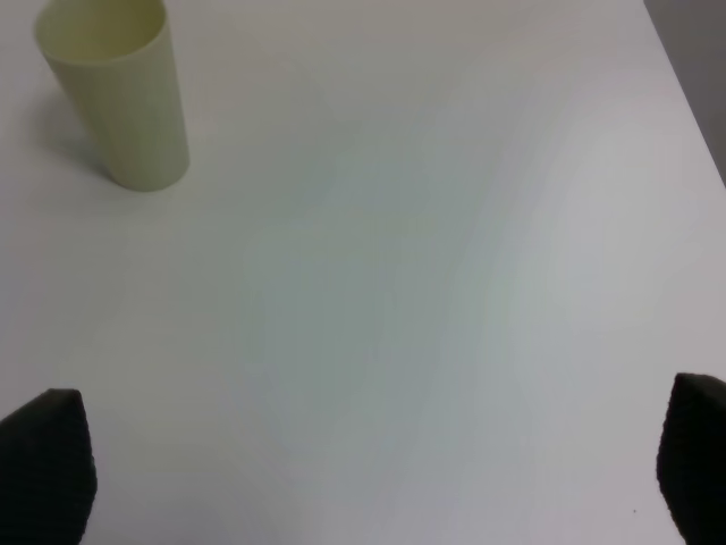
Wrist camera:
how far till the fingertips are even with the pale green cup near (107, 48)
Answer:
0.356 metres in the pointing direction.
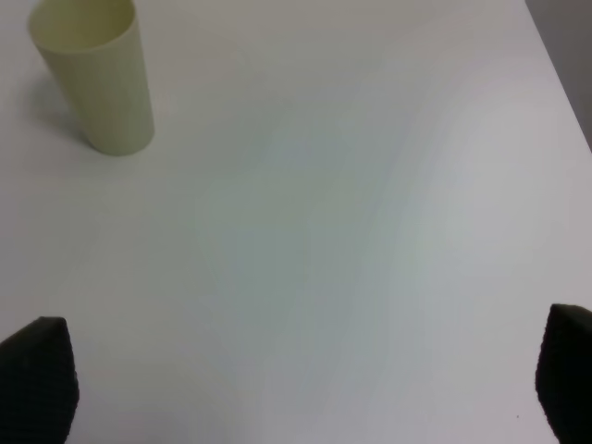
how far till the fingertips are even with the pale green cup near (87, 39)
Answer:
0.356 metres in the pointing direction.
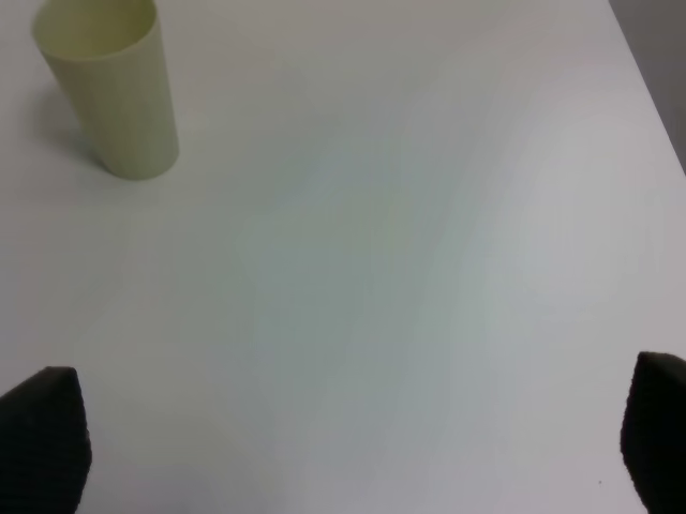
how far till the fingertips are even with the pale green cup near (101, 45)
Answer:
0.356 metres in the pointing direction.
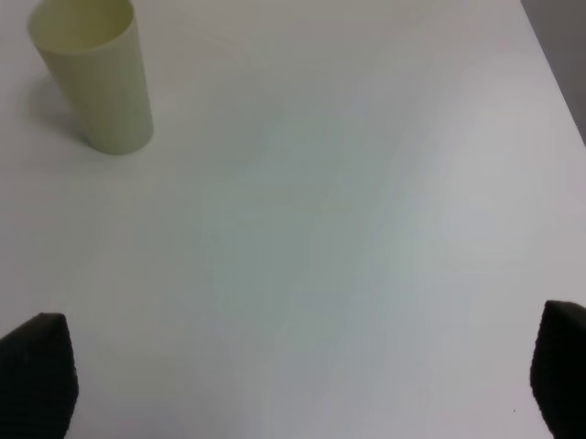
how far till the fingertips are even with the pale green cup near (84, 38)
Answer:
0.355 metres in the pointing direction.
